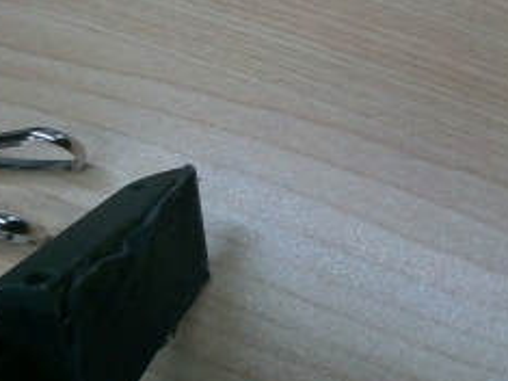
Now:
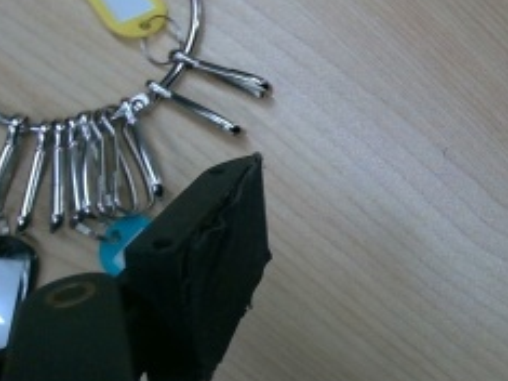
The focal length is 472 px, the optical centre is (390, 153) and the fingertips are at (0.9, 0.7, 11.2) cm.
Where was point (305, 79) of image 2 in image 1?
[149, 121]
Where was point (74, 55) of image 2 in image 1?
out of view
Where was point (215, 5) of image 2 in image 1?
out of view
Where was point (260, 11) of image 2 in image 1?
[64, 60]
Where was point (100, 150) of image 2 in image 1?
out of view
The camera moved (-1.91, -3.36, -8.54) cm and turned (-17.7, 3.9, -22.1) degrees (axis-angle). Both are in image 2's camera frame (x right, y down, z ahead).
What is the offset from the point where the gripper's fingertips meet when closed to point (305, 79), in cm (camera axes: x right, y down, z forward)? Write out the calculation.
Match in image 1: (149, 121)
Lens distortion: small
Without the rotation = (149, 121) rotated by (17.7, -3.9, 22.1) degrees = (144, -147)
Disparity in y = -147 - 79 = -226 px
Pixels from centre = -147 - 153 = -300 px
Depth = (focal length * move down - pixels from centre * move ahead) / disparity = (472 * (-3.36) - (-300) * (-8.54)) / (-226) = (-1585.92 - 2562) / (-226) = -4147.92 / (-226) = 18.4 cm
Right of the camera = (x - centre x) * depth / focal length = (305 - 390) * 18.4 / 472 = -3.3 cm
Down from the camera = (y - centre y) * depth / focal length = (79 - 153) * 18.4 / 472 = -2.9 cm
Offset = (right, down, depth) - fingertips = (-3.3, -2.9, 18.4) - (0.9, 0.7, 11.2) = (-4.2, -3.6, 7.2) cm
Between the fingers? no
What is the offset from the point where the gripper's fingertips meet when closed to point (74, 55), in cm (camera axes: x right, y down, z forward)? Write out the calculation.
Match in image 1: out of view, so can't triangulate
Depth ≈ 16.8 cm
Right of the camera ≈ -11.4 cm
Down from the camera ≈ -3.5 cm
Offset = (right, down, depth) - fingertips = (-11.4, -3.5, 16.8) - (0.9, 0.7, 11.2) = (-12.3, -4.2, 5.6) cm
Between the fingers? no
